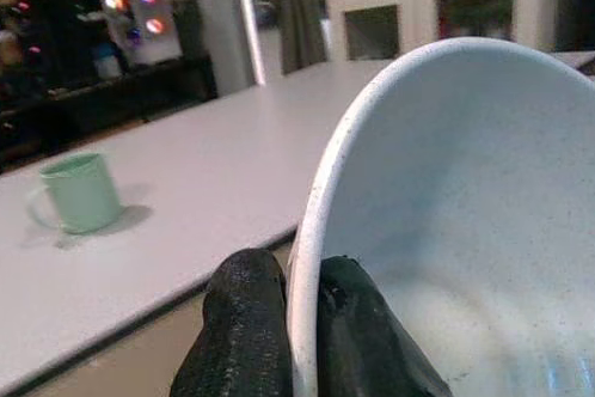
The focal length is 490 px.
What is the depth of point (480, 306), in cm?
14.0
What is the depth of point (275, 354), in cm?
6.2
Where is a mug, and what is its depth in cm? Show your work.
Location: (78, 185)
Endpoints: (57, 162), (83, 232)
Size in the image = √((83 - 57)² + (232 - 162)²) = 75 px
Actual size ≈ 8.9 cm
Distance = focal length × actual size / size in the image = 490 × 8.9 / 75 = 58.1 cm
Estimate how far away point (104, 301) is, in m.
0.425
